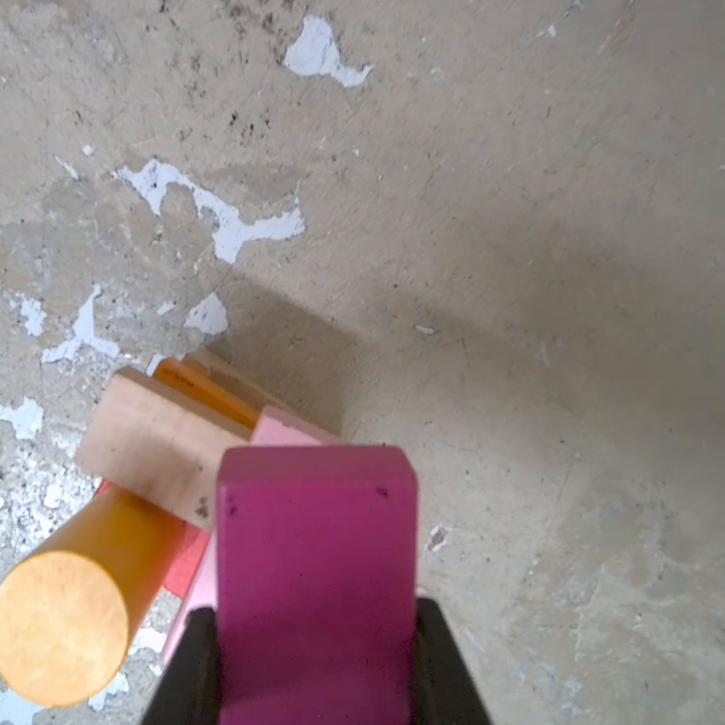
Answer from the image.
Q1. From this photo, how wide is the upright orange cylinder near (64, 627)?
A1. About 2.7 centimeters across.

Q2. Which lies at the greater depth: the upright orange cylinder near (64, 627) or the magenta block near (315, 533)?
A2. The upright orange cylinder is more distant.

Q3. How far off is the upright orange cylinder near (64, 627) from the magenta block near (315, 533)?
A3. Best guess: 6.9 centimeters.

